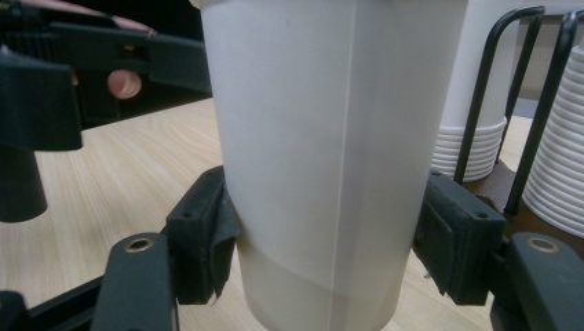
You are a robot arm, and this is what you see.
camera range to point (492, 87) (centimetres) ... 20.2
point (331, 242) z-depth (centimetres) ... 6.1
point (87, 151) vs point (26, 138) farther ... point (87, 151)
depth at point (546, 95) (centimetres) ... 16.0
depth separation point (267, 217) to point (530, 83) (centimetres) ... 118.8
